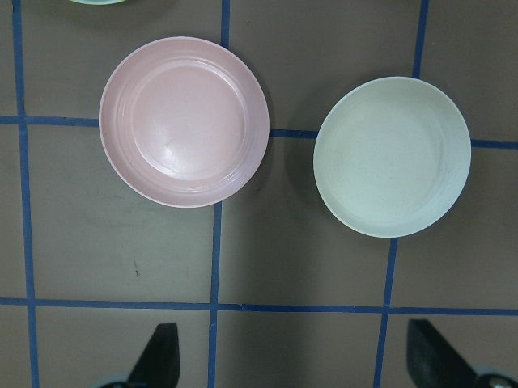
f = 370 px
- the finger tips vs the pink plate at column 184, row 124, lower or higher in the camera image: lower
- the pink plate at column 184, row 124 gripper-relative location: left 4.3 inches; up 4.4 inches; forward 12.8 inches
